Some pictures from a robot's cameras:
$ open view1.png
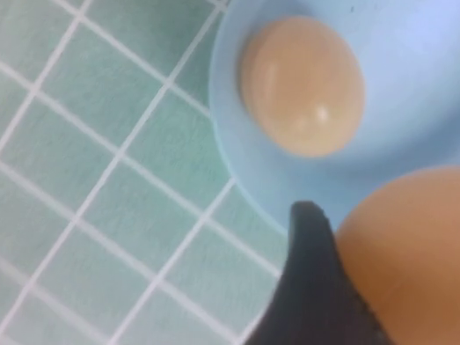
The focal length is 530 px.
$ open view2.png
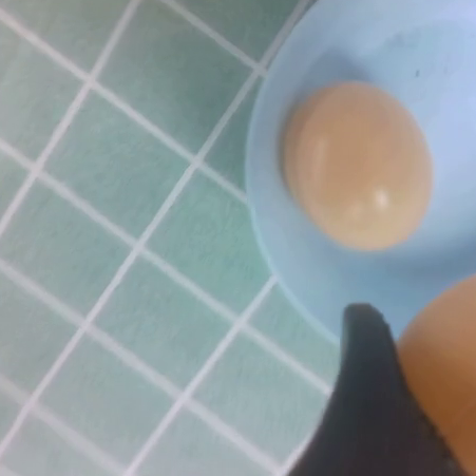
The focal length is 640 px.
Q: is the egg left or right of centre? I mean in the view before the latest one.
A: Right.
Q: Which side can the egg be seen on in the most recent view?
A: Right.
